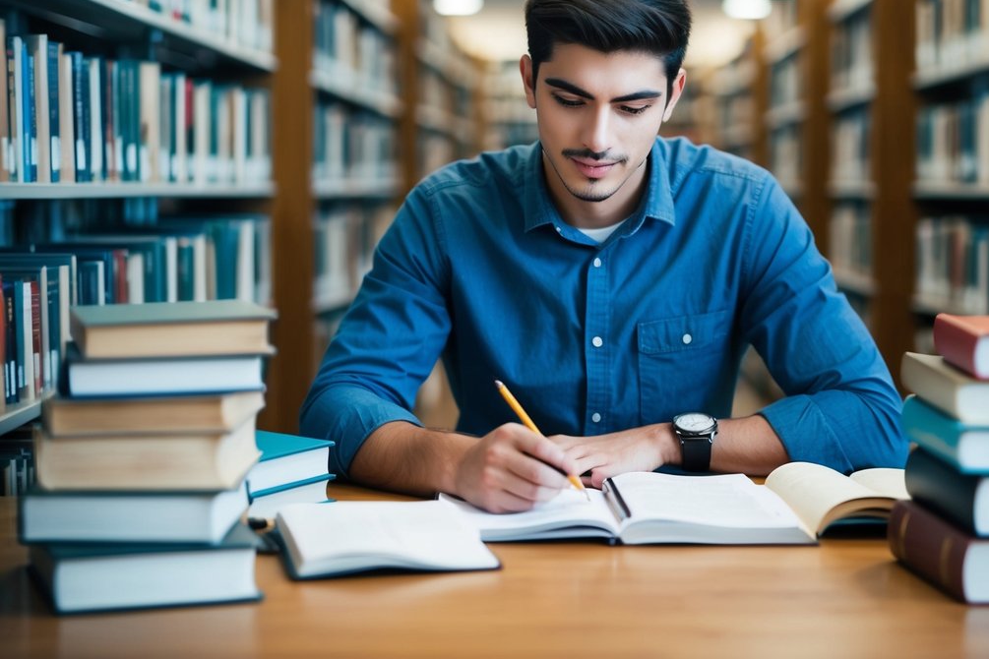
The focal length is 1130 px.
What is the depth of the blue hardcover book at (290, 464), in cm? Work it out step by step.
Edge pixels: (247, 475), (330, 475)
True span ≈ 9.0 cm
Span in pixels = 330 - 247 = 83 px
Distance = focal length * true span / span in pixels = 1130 * 9.0 / 83 = 122.5 cm
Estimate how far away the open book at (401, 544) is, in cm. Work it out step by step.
Edge pixels: (282, 544), (479, 534)
True span ≈ 18.5 cm
Span in pixels = sqrt((479 - 282)^2 + (544 - 534)^2) = 197 px
Distance = focal length * true span / span in pixels = 1130 * 18.5 / 197 = 106.1 cm
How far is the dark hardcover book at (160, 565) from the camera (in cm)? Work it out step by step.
Edge pixels: (39, 581), (255, 559)
True span ≈ 17.8 cm
Span in pixels = sqrt((255 - 39)^2 + (581 - 559)^2) = 217 px
Distance = focal length * true span / span in pixels = 1130 * 17.8 / 217 = 92.7 cm
